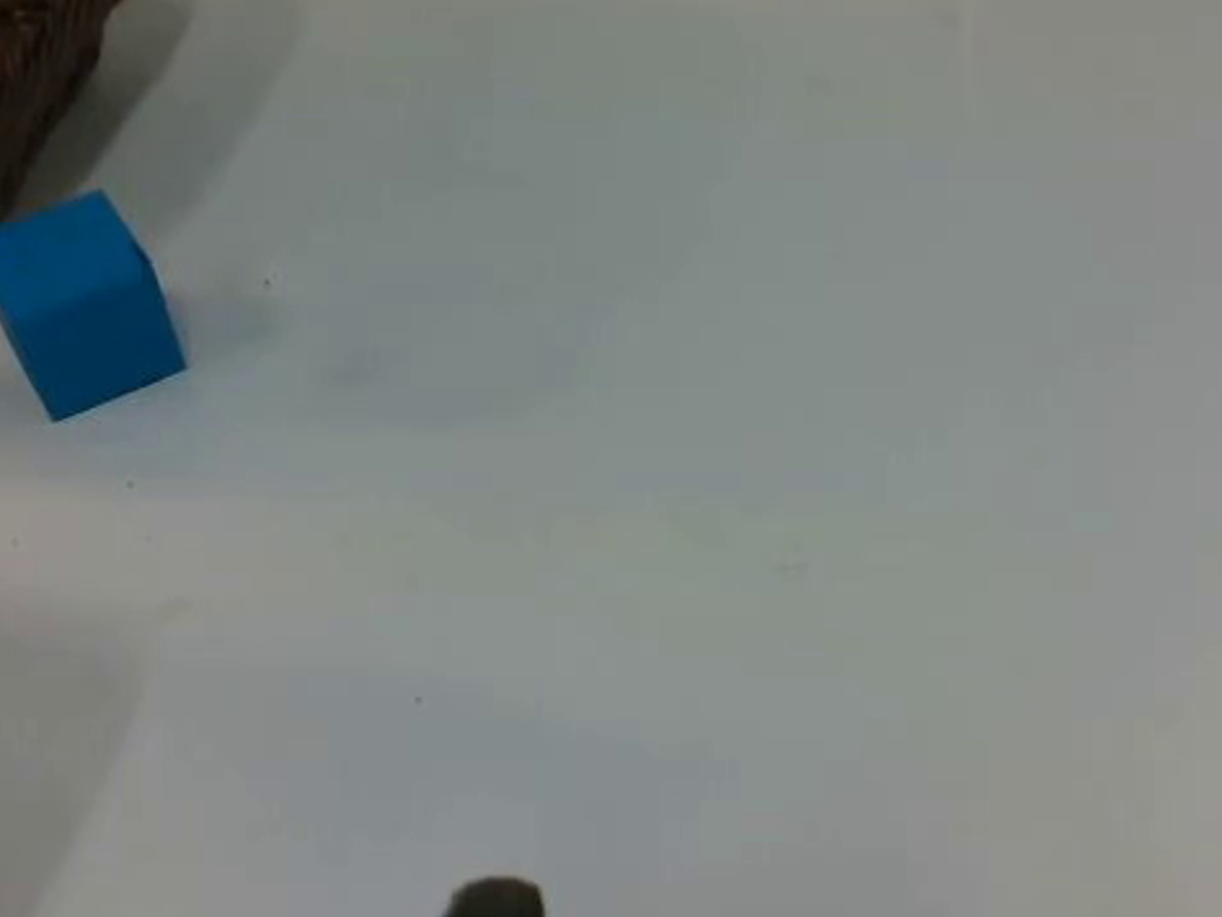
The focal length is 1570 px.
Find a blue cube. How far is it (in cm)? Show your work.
Location: (76, 290)
Endpoints: (42, 213), (119, 394)
Span in pixels = sqrt((119 - 42)**2 + (394 - 213)**2) = 197 px
True span ~ 6.6 cm
Distance from the camera = focal length * true span / span in pixels = 1570 * 6.6 / 197 = 52.6 cm
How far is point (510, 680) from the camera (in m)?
0.469
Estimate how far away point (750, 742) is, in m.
0.452
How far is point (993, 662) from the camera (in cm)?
46.6
